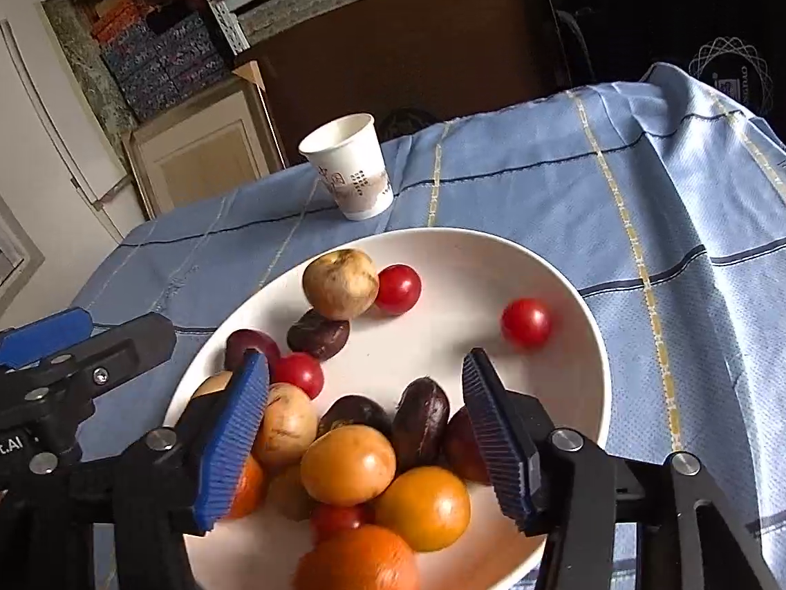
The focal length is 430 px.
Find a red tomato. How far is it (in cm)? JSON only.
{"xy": [399, 288], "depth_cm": 26.5}
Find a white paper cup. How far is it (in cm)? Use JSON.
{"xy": [351, 166], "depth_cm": 36.8}
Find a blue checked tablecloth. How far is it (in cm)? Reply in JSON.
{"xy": [710, 228], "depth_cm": 22.0}
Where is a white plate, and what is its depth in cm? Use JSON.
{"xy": [572, 318], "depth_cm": 19.2}
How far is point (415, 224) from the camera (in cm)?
36.5
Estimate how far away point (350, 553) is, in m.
0.116
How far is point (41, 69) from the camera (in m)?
1.096
